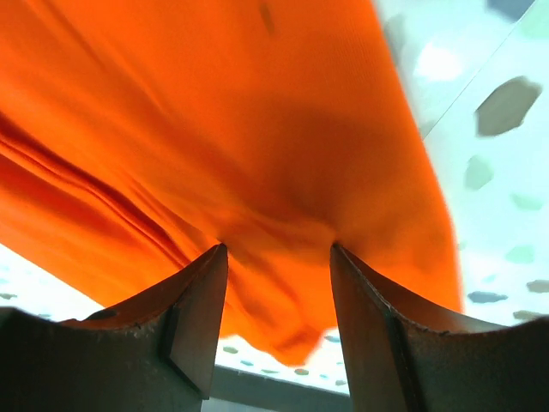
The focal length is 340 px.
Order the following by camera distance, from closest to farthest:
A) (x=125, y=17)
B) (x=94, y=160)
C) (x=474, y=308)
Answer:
(x=125, y=17), (x=94, y=160), (x=474, y=308)

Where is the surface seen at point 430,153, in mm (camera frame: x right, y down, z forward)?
(48, -19, 109)

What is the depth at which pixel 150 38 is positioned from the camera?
0.093 m

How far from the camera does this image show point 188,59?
0.315 feet

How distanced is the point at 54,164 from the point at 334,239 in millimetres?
118

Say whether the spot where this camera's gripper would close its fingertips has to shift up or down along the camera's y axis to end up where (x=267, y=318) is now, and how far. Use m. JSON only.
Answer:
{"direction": "down", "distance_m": 0.046}

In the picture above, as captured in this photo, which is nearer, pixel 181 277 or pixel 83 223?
pixel 181 277

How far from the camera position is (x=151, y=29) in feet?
0.297

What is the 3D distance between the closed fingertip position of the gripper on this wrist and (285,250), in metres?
0.005

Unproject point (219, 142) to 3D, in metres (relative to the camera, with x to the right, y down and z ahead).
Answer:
(-0.021, -0.024, 0.115)

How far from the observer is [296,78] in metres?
0.096

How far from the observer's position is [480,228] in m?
0.133

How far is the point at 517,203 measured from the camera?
0.121 meters

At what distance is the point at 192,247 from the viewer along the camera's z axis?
0.521ft

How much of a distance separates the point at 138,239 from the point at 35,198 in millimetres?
47

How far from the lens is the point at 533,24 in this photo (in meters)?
0.078

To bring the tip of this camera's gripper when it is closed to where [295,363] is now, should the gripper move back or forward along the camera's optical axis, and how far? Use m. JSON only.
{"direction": "forward", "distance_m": 0.084}

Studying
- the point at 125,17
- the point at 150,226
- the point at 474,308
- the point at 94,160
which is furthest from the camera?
the point at 474,308

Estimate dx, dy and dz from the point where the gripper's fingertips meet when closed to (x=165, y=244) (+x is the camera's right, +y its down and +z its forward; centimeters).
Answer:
(-5.4, -0.2, 1.2)

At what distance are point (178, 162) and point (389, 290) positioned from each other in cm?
8.3

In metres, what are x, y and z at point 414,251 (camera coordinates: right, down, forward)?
(0.055, 0.017, 0.139)

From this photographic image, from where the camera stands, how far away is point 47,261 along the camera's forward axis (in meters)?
0.190

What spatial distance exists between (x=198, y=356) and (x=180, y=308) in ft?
0.084

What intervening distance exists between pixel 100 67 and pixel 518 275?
187 mm

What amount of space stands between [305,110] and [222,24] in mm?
33

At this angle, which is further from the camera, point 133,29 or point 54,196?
point 54,196

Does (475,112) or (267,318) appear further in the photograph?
(267,318)
